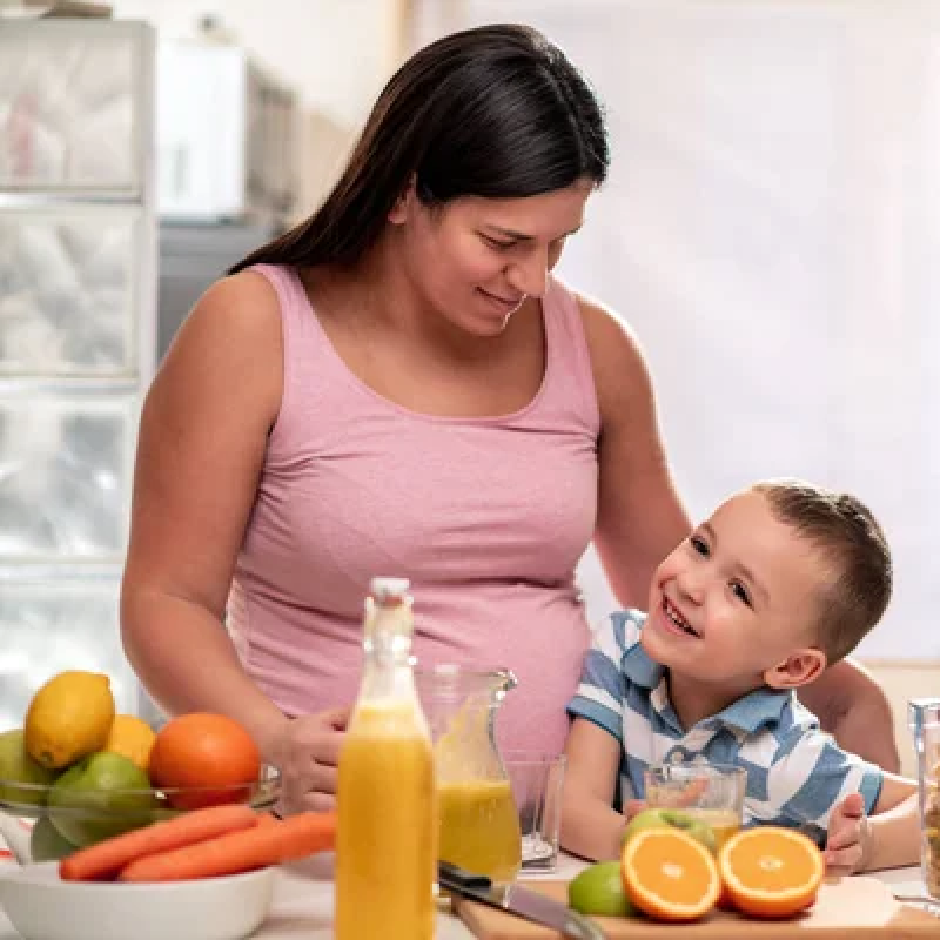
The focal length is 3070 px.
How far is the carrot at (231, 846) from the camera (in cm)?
216.6
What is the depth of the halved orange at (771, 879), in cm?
223.7
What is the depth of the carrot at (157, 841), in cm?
215.4
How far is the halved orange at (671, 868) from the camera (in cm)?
221.9
